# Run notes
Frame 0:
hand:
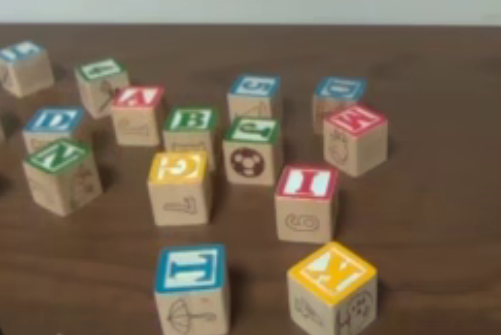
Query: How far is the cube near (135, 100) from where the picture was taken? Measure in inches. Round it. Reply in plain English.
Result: Looks like 17 inches.
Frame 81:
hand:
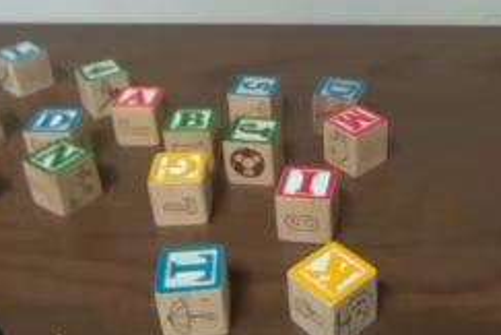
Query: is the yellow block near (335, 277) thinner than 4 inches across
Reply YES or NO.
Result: YES
